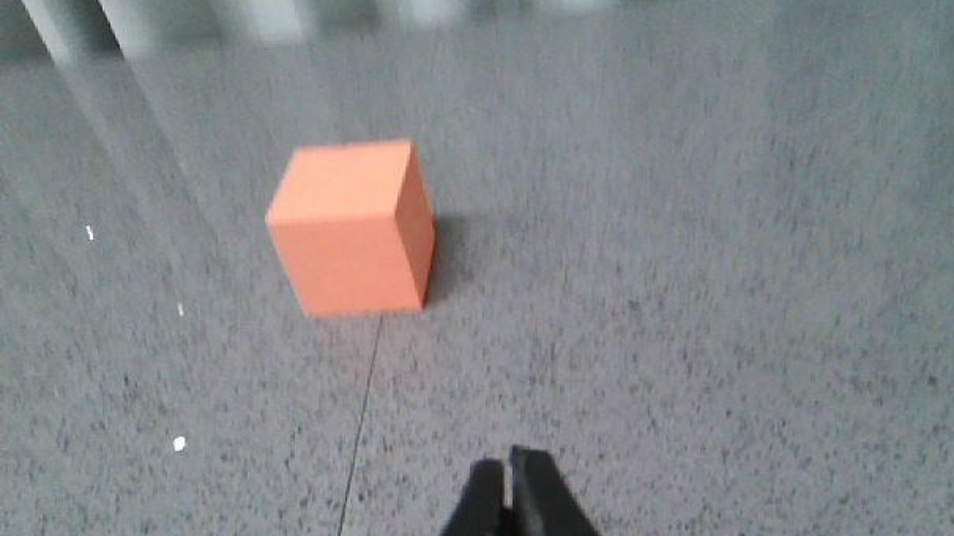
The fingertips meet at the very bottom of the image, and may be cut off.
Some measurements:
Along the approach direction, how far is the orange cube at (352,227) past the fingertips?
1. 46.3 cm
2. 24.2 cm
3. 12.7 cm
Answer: 2
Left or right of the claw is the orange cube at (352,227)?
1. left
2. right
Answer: 1
